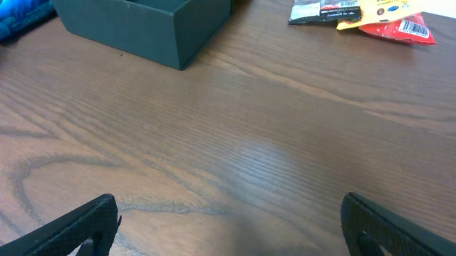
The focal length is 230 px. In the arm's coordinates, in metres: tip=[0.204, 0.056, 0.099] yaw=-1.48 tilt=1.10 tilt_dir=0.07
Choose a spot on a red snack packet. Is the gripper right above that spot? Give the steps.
Red snack packet: at (407, 30)
Spot straight below the gripper: below the picture
Error right in the picture ≈ 0.285 m
Error up in the picture ≈ 0.309 m
Picture right, in the arm's axes = (cos(yaw), sin(yaw)) = (cos(-1.48), sin(-1.48)) = (0.091, -0.996)
Picture up, in the arm's axes = (-sin(yaw), cos(yaw)) = (0.996, 0.091)
Move = error right × picture right + error up × picture up = 0.285 × (0.091, -0.996) + 0.309 × (0.996, 0.091) = (0.334, -0.256) m
New position = tip + move = (0.204, 0.056) + (0.334, -0.256) = (0.538, -0.200) m
Distance to move = √(0.334² + (-0.256)²) = 0.421 m
Lined up (within 0.02 m)? 0.421 ≥ 0.02, so no
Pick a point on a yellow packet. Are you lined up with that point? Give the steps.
Yellow packet: at (382, 11)
Spot straight below the gripper: below the picture
Error right in the picture ≈ 0.250 m
Error up in the picture ≈ 0.342 m
Picture right, in the arm's axes = (cos(yaw), sin(yaw)) = (cos(-1.48), sin(-1.48)) = (0.091, -0.996)
Picture up, in the arm's axes = (-sin(yaw), cos(yaw)) = (0.996, 0.091)
Move = error right × picture right + error up × picture up = 0.250 × (0.091, -0.996) + 0.342 × (0.996, 0.091) = (0.363, -0.218) m
New position = tip + move = (0.204, 0.056) + (0.363, -0.218) = (0.567, -0.162) m
Distance to move = √(0.363² + (-0.218)²) = 0.423 m
Lined up (within 0.02 m)? 0.423 ≥ 0.02, so no
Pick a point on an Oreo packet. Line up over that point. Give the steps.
Oreo packet: at (339, 11)
Spot straight below the gripper: below the picture
Error right in the picture ≈ 0.190 m
Error up in the picture ≈ 0.356 m
Picture right, in the arm's axes = (cos(yaw), sin(yaw)) = (cos(-1.48), sin(-1.48)) = (0.091, -0.996)
Picture up, in the arm's axes = (-sin(yaw), cos(yaw)) = (0.996, 0.091)
Move = error right × picture right + error up × picture up = 0.190 × (0.091, -0.996) + 0.356 × (0.996, 0.091) = (0.372, -0.157) m
New position = tip + move = (0.204, 0.056) + (0.372, -0.157) = (0.576, -0.101) m
Distance to move = √(0.372² + (-0.157)²) = 0.404 m
Lined up already (within 0.02 m)? 0.404 ≥ 0.02, so no
